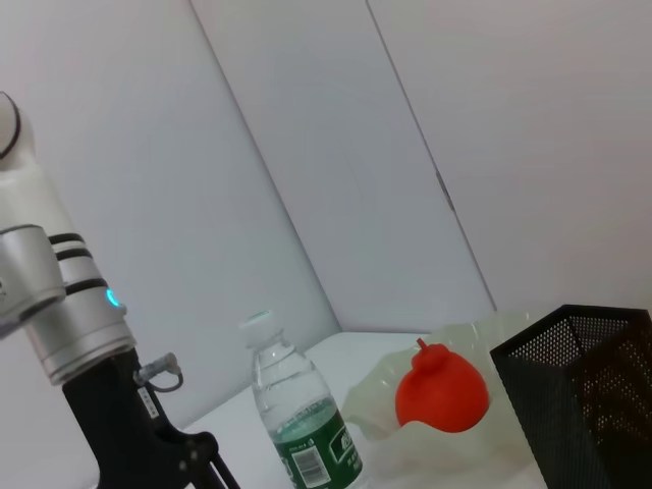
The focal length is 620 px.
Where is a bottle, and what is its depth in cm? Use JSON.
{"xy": [295, 402], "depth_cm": 48.6}
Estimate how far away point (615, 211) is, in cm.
53.1
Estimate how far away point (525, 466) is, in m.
0.467
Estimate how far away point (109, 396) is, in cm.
42.9
